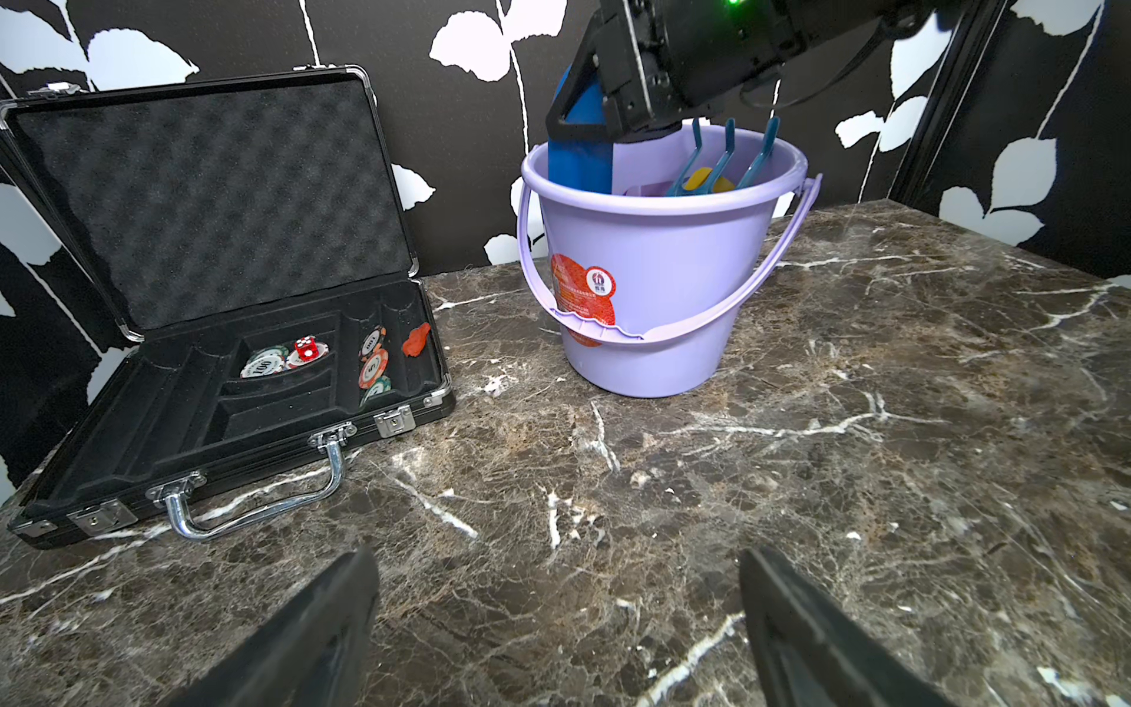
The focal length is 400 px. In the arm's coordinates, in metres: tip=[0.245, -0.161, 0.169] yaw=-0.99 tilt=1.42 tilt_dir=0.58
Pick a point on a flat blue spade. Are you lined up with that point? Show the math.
Flat blue spade: pixel (578, 154)
Spot straight below the gripper: below the picture
Offset right in the picture ≈ 0.018 m
Offset up in the picture ≈ 0.253 m
Picture right, in the arm's axes = (cos(yaw), sin(yaw)) = (cos(-0.99), sin(-0.99)) = (0.549, -0.836)
Picture up, in the arm's axes = (-sin(yaw), cos(yaw)) = (0.836, 0.549)
Move = offset right * picture right + offset up * picture up = 0.018 * (0.549, -0.836) + 0.253 * (0.836, 0.549) = (0.221, 0.124) m
Target = tip + move = (0.245, -0.161) + (0.221, 0.124) = (0.466, -0.037) m
Length of the move = sqrt(0.221^2 + 0.124^2) = 0.253 m
Lined up (within 0.02 m)? 0.253 >= 0.02, so no
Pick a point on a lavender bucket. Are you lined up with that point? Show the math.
Lavender bucket: pixel (673, 307)
Spot straight below the gripper: below the picture
Offset right in the picture ≈ 0.083 m
Offset up in the picture ≈ 0.197 m
Picture right, in the arm's axes = (cos(yaw), sin(yaw)) = (cos(-0.99), sin(-0.99)) = (0.549, -0.836)
Picture up, in the arm's axes = (-sin(yaw), cos(yaw)) = (0.836, 0.549)
Move = offset right * picture right + offset up * picture up = 0.083 * (0.549, -0.836) + 0.197 * (0.836, 0.549) = (0.210, 0.039) m
Target = tip + move = (0.245, -0.161) + (0.210, 0.039) = (0.455, -0.122) m
Length of the move = sqrt(0.210^2 + 0.039^2) = 0.214 m
Lined up (within 0.02 m)? 0.214 >= 0.02, so no
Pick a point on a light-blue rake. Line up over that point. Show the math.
Light-blue rake: pixel (727, 154)
Spot straight below the gripper: below the picture
Offset right in the picture ≈ 0.147 m
Offset up in the picture ≈ 0.311 m
Picture right, in the arm's axes = (cos(yaw), sin(yaw)) = (cos(-0.99), sin(-0.99)) = (0.549, -0.836)
Picture up, in the arm's axes = (-sin(yaw), cos(yaw)) = (0.836, 0.549)
Move = offset right * picture right + offset up * picture up = 0.147 * (0.549, -0.836) + 0.311 * (0.836, 0.549) = (0.341, 0.048) m
Target = tip + move = (0.245, -0.161) + (0.341, 0.048) = (0.586, -0.113) m
Length of the move = sqrt(0.341^2 + 0.048^2) = 0.344 m
Lined up already (within 0.02 m)? 0.344 >= 0.02, so no
